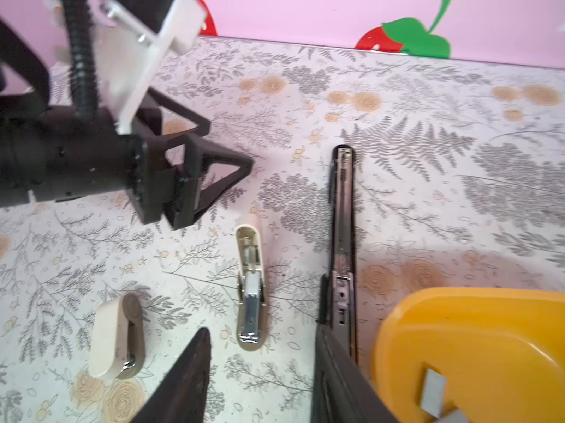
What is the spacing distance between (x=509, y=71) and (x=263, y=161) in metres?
0.369

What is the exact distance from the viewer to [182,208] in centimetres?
16.7

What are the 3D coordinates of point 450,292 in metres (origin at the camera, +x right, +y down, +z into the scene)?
(0.109, 0.049, 0.166)

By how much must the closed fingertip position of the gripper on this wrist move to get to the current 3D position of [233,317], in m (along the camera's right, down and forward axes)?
(-0.039, 0.047, 0.131)

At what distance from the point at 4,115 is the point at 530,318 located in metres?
0.350

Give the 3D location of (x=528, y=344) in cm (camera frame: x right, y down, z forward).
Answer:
(19.1, 9.8, 20.5)

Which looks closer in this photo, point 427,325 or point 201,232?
point 427,325

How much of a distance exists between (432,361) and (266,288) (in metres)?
0.145

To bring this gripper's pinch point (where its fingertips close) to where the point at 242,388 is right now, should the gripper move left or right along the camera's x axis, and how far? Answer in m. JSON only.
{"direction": "left", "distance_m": 0.025}

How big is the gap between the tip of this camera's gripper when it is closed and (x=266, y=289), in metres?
0.126

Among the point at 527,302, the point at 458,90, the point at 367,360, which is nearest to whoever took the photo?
the point at 527,302

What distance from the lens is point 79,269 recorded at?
10.03 inches

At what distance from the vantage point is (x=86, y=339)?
22.2cm

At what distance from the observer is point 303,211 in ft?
0.898

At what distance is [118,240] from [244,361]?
0.639ft

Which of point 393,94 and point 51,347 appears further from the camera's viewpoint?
point 393,94

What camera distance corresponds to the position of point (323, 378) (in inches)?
3.29

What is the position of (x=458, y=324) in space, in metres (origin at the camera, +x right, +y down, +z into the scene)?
(0.142, 0.086, 0.208)

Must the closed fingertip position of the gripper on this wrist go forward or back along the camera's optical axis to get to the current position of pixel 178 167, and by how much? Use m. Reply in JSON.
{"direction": "forward", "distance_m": 0.065}

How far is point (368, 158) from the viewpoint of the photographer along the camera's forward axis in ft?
0.992

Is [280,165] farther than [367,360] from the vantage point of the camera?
Yes

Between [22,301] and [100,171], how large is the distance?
8.99 inches

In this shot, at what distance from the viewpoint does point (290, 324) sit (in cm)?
22.1

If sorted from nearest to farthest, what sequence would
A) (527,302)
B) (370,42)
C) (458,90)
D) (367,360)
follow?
(527,302)
(367,360)
(458,90)
(370,42)

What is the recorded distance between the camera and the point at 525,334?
20.3cm

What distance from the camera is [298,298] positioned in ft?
0.759

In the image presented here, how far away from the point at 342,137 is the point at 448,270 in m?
0.183
